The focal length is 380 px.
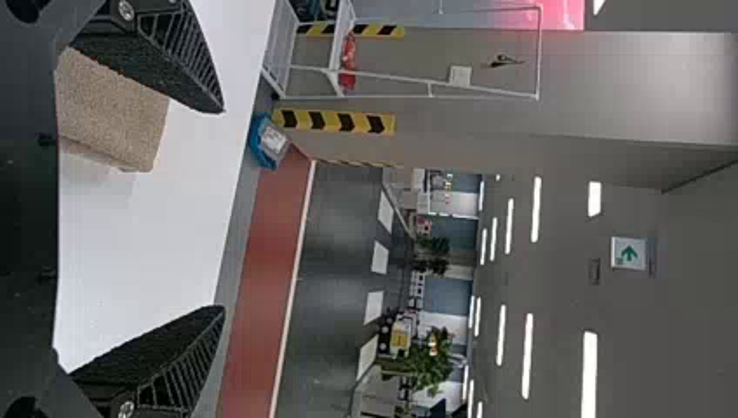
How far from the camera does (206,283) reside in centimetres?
57.4

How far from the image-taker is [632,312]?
2992 millimetres

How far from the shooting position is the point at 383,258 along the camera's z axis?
8191 millimetres

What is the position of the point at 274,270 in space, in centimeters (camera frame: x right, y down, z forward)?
(-72.9, 46.0, 274.2)

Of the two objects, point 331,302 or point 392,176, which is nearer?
point 331,302

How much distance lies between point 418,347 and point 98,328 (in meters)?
9.83

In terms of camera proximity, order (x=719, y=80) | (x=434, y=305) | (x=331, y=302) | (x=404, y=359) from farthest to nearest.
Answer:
(x=434, y=305)
(x=404, y=359)
(x=331, y=302)
(x=719, y=80)

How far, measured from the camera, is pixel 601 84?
2143 millimetres

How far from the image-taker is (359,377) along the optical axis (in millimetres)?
6769

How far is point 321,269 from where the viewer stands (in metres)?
3.87

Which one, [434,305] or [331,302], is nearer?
[331,302]

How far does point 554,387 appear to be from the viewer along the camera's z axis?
4581 mm

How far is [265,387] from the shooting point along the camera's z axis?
278.5cm

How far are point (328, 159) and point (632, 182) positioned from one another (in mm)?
2264

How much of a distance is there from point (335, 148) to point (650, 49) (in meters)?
2.04

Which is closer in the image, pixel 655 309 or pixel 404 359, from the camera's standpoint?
pixel 655 309

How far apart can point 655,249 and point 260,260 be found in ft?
9.36

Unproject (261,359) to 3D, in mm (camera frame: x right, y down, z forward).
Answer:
(-799, 1079, 2668)

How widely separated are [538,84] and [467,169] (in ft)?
3.19

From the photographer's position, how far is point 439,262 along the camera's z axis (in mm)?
14805

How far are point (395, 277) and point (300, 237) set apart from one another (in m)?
7.96

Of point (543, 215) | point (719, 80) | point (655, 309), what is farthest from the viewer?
point (543, 215)

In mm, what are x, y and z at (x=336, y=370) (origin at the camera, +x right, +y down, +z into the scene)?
(-499, 2147, 4972)
